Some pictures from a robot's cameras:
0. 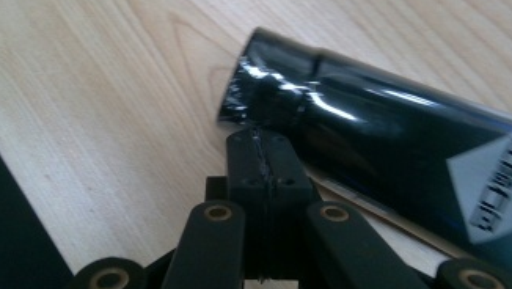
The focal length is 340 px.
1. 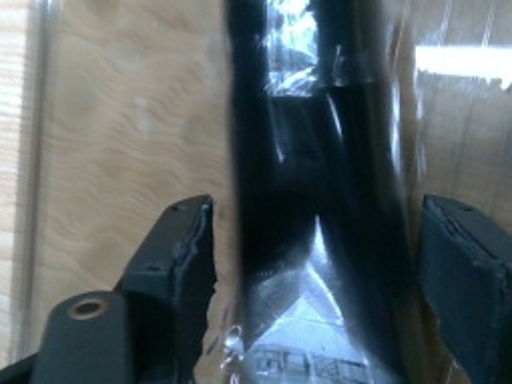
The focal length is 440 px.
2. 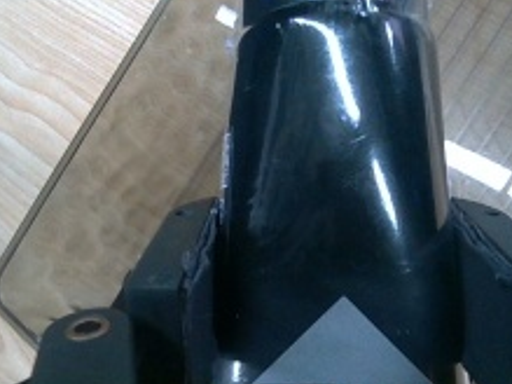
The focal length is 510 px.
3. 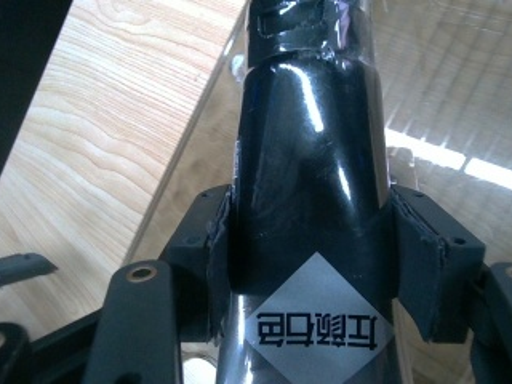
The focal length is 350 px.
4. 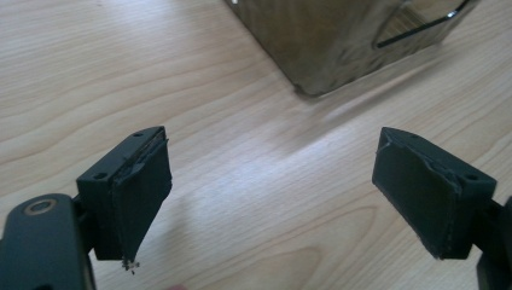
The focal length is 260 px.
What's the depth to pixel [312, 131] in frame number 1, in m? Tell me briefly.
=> Roughly 0.081 meters.
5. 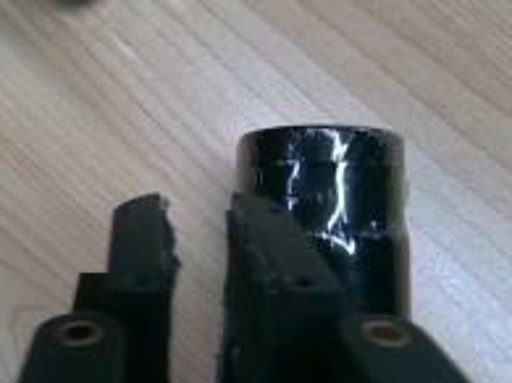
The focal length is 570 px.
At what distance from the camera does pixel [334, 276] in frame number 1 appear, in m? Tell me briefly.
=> Maybe 0.081 meters.
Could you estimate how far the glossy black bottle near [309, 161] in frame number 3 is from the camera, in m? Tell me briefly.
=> Somewhere near 0.083 meters.
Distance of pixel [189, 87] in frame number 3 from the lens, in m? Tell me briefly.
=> Its depth is about 0.256 meters.
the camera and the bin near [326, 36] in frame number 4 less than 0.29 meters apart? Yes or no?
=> Yes.
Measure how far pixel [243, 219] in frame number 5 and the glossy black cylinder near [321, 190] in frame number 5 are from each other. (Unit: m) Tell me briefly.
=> About 0.016 meters.
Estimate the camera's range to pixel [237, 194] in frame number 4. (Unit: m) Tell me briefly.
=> Estimated at 0.132 meters.
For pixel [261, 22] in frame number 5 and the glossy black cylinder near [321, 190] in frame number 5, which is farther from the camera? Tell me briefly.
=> Farther: pixel [261, 22] in frame number 5
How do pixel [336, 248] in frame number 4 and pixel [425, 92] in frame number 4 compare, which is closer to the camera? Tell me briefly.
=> Pixel [336, 248] in frame number 4 is nearer the lens.
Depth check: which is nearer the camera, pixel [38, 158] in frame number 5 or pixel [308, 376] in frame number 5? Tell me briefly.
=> Pixel [308, 376] in frame number 5 is closest.
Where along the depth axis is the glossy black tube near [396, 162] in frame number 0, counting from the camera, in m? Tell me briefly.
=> The camera is 0.113 meters from the glossy black tube near [396, 162] in frame number 0.
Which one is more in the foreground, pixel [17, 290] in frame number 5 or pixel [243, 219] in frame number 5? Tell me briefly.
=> pixel [243, 219] in frame number 5
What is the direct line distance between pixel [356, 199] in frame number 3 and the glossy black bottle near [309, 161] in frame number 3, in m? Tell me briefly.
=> Looks like 0.014 meters.
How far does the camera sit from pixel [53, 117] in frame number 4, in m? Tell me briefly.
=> 0.138 meters, roughly.
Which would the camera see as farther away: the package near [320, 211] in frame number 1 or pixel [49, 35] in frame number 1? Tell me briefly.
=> It's pixel [49, 35] in frame number 1.
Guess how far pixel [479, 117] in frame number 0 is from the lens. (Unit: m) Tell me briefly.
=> The depth is 0.111 meters.
